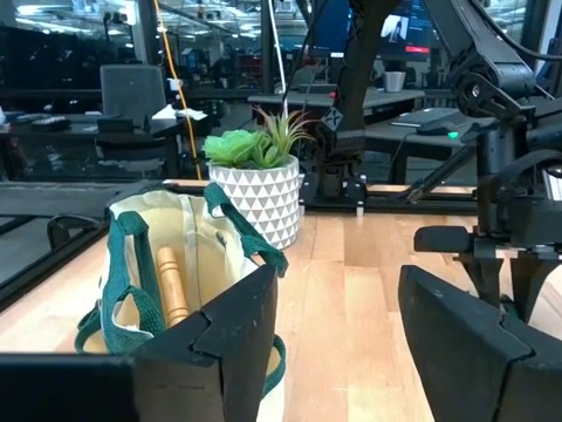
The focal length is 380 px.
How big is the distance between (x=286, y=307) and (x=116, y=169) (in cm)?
351.9

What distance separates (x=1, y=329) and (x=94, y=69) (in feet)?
12.477

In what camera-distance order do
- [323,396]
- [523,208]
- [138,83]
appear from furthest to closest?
[138,83] > [523,208] > [323,396]

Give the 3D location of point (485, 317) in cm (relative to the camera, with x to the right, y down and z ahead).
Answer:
(3.9, 2.0, 7.0)

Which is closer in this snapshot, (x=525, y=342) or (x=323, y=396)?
(x=525, y=342)

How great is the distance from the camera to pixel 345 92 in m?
0.613

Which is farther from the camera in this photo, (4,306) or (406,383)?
(4,306)

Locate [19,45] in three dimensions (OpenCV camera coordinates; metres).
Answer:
(-2.387, -1.514, 3.585)

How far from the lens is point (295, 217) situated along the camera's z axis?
0.583 meters

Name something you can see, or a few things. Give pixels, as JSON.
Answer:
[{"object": "wooden handle", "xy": [169, 281]}]

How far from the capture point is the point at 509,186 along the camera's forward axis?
361 mm

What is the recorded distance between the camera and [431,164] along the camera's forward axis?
1110mm

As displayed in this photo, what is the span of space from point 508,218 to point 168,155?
7.839 ft

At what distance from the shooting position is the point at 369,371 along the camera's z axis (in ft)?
1.116

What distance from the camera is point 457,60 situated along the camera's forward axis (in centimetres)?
42.7

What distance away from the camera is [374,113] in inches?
52.78

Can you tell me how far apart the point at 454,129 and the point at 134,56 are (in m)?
3.331

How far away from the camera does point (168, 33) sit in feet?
11.445
